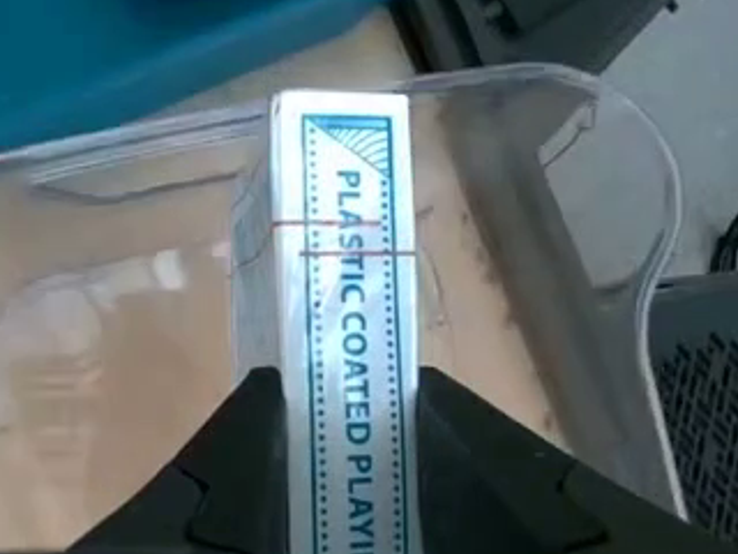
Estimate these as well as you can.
Q1. I'd like to know which is nearer the camera: the surface at (716,368) or the tub @ (570,349).
A1. Depth-wise, of the surface at (716,368) and the tub @ (570,349), the nearer is the tub @ (570,349).

Q2. What depth would a depth sensor at the camera report for the card pack @ (347,333)?
A2. In this image, the depth of the card pack @ (347,333) is roughly 9.4cm.

Q3. i need the depth for the surface at (506,144)
A3. The distance between the lens and the surface at (506,144) is 24.6cm.

Q4. Checking: how far is the surface at (674,372) from my camera right now?
A4. Relative to the camera, the surface at (674,372) sits at a depth of 58.2cm.

Q5. Can you tell if the surface at (185,469) is more than 10cm away from the camera? Yes or no?
A5. No

Q6. Could you estimate how far the surface at (88,158) is from the camera?
A6. In camera coordinates, the surface at (88,158) has a depth of 22.1cm.

Q7. For this image, determine the depth of the surface at (307,218).
A7. Seen from the camera, the surface at (307,218) lies at a depth of 9.3cm.

